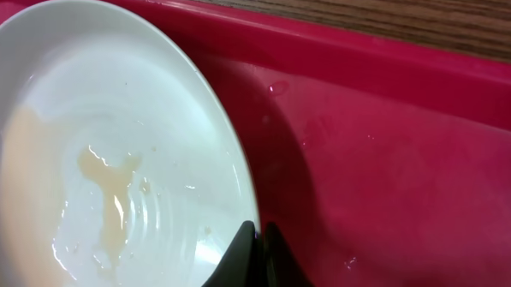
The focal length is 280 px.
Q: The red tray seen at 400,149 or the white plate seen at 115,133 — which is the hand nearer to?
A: the red tray
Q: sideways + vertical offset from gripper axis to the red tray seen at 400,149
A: right: 4.8 cm and up: 2.6 cm
